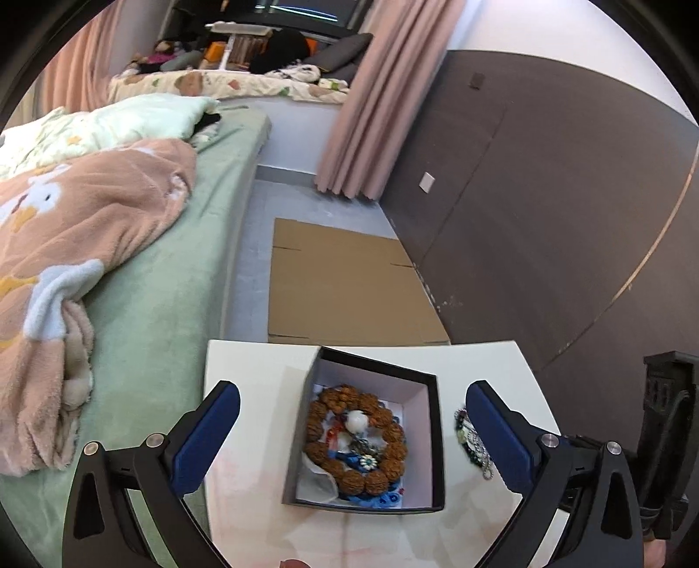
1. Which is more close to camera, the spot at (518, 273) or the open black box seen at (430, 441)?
The open black box seen at (430, 441), I think.
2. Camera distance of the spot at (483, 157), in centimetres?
I'd estimate 87.3 centimetres.
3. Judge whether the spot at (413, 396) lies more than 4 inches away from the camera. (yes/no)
Yes.
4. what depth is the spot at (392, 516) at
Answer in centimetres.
It's roughly 17.1 centimetres from the lens.
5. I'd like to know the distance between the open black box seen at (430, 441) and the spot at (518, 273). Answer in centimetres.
Close to 76.3 centimetres.
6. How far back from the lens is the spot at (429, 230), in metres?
Around 1.215 metres.
